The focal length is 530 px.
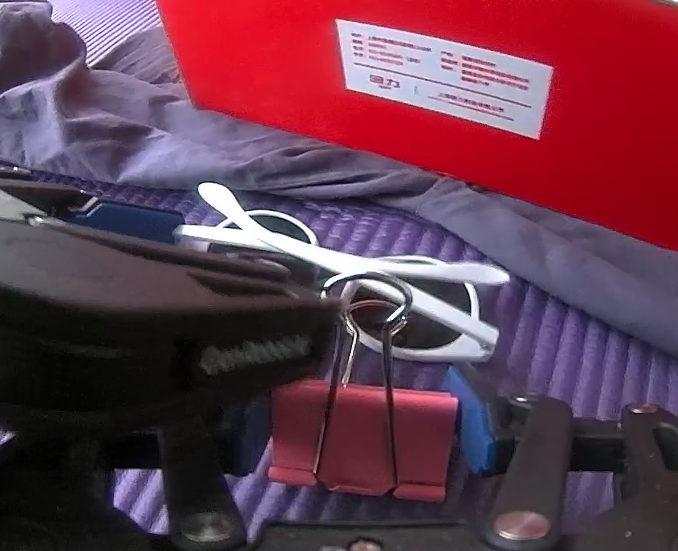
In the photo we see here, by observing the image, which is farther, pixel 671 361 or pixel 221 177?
pixel 221 177

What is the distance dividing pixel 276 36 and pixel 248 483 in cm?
16.4

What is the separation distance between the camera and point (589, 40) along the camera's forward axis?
13.5cm

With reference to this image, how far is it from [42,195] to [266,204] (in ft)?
0.360

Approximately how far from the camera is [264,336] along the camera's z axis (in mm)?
87

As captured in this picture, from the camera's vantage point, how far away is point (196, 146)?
22.9cm

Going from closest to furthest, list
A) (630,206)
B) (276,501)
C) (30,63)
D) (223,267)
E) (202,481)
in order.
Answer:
1. (202,481)
2. (223,267)
3. (276,501)
4. (630,206)
5. (30,63)

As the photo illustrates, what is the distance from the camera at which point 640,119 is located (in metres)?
0.148

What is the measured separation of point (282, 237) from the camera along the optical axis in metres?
0.186

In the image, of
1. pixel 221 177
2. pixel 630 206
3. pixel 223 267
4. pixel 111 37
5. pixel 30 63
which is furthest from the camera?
pixel 111 37

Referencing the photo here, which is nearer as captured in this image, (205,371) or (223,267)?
(205,371)

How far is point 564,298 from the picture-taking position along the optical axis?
0.178 meters

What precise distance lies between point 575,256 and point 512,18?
3.38 inches

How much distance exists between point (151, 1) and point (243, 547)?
0.466 m

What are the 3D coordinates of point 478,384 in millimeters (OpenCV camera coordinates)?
(31, 24, 114)

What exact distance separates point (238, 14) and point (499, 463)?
188mm

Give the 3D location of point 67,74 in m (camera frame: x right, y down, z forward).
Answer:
(-0.145, -0.104, 0.241)

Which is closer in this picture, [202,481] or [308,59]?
[202,481]

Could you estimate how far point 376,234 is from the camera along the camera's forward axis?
21.0 cm

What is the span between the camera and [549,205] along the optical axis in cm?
20.3

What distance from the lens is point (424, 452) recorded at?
0.119 metres

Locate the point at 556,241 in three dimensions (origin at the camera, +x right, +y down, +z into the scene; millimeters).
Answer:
(79, -12, 183)

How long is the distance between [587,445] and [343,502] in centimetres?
8.3
